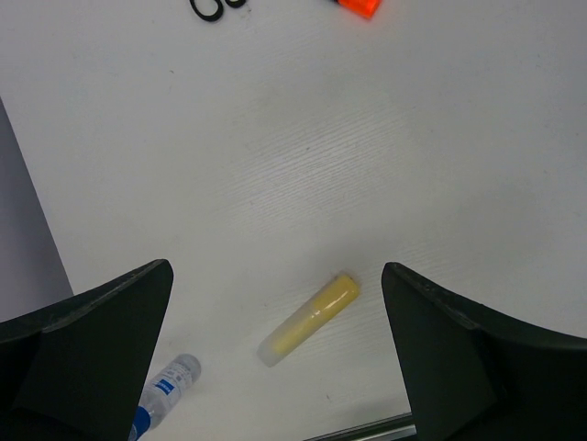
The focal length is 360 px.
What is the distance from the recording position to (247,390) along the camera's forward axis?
0.362 m

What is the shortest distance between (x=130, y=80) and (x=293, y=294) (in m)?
0.271

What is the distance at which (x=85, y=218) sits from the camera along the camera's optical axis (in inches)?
14.97

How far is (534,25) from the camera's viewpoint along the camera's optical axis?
30.0cm

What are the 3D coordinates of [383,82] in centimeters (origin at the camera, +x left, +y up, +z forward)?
(-8.5, 13.0, 32.3)

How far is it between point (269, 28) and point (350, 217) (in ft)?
0.639

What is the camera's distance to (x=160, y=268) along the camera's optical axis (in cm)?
13.7

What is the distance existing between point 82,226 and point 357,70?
323 millimetres

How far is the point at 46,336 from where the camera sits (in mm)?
73

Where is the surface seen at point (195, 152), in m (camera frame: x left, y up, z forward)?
(0.094, 0.073, 0.356)

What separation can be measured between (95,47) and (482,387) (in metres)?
0.438

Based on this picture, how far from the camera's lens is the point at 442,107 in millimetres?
316

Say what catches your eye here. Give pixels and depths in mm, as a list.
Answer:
- blue label (165, 390): 309 mm
- yellow highlighter (307, 319): 336 mm

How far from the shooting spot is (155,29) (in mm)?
355

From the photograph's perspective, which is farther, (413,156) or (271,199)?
(271,199)

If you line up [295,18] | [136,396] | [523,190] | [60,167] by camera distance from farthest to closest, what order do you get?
[60,167] > [295,18] > [523,190] > [136,396]

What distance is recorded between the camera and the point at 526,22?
301mm

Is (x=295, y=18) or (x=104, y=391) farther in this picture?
(x=295, y=18)
